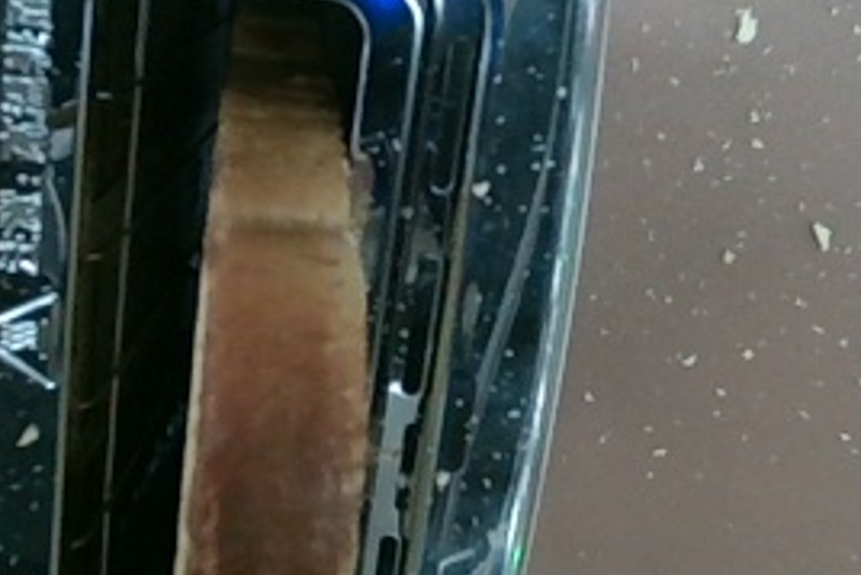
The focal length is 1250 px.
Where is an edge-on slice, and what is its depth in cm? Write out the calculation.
Position in the image: (271, 483)
Edges: (183, 467), (366, 483)
Apparent size = √((366 - 183)² + (483 - 467)²) = 184 px
Actual size ≈ 1.9 cm
Depth = focal length · actual size / apparent size = 1250 · 1.9 / 184 = 12.9 cm
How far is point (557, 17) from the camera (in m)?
0.16
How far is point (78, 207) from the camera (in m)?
0.17
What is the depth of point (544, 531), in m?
0.39
